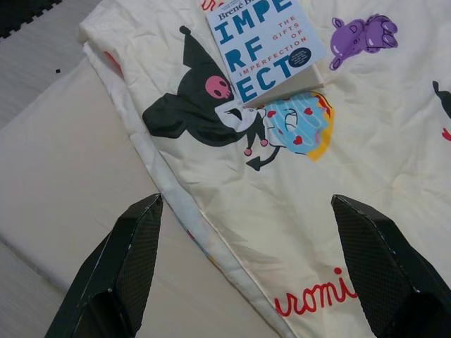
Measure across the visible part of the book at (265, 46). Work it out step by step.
True size ≈ 14.0 cm
Endpoints: (224, 63), (313, 28)
Size in the image = √((313 − 224)² + (63 − 28)²) = 96 px
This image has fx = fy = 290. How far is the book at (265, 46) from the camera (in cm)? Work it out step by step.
Depth = focal length × true size ÷ size in the image = 290 × 14.0 ÷ 96 = 42.3 cm
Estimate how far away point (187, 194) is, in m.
0.361
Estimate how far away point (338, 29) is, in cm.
46.6
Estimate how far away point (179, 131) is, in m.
0.372
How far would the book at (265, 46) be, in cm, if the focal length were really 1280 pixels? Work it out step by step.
Depth = focal length × true size ÷ size in the image = 1280 × 14.0 ÷ 96 = 186.7 cm
